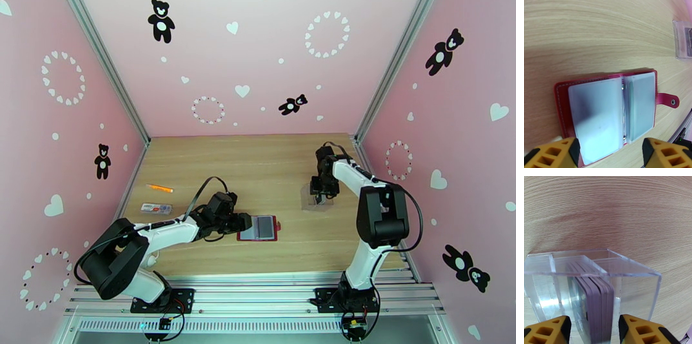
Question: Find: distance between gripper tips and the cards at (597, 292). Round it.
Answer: roughly 2 in

